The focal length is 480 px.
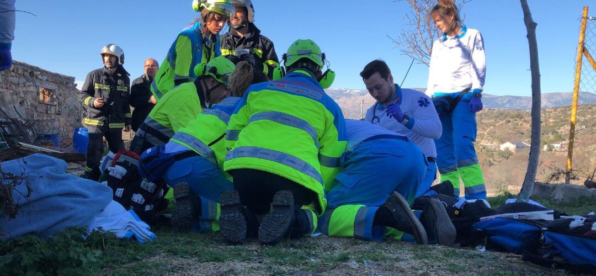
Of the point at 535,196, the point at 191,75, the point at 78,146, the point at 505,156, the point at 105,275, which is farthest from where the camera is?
the point at 505,156

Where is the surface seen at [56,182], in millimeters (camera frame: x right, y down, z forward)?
(-1277, 238, 2523)

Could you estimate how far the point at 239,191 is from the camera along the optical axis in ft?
9.89

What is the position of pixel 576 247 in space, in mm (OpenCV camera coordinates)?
(1332, 523, 2277)

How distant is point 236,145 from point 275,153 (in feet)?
1.00

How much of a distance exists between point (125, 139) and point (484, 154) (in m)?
15.7

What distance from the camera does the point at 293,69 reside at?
10.8ft

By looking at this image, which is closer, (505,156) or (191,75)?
(191,75)

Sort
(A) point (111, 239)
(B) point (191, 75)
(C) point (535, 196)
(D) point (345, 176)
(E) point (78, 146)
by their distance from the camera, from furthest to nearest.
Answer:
1. (E) point (78, 146)
2. (C) point (535, 196)
3. (B) point (191, 75)
4. (D) point (345, 176)
5. (A) point (111, 239)

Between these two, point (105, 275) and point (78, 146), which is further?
point (78, 146)

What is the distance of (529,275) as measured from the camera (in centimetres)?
221

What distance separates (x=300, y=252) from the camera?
2533mm

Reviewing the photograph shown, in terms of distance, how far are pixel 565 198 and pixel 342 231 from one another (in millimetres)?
4720

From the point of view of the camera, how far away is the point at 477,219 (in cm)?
306

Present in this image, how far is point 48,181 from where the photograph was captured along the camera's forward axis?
8.21ft

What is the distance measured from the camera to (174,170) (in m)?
3.46

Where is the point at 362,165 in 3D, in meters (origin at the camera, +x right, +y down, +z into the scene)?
(0.43, 0.18, 3.20)

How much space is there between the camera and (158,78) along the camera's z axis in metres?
5.09

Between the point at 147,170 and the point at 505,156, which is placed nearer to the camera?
the point at 147,170

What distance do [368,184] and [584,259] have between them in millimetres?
1325

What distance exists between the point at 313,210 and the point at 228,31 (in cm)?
311

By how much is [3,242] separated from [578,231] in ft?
8.97

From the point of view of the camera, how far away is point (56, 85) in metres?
13.2
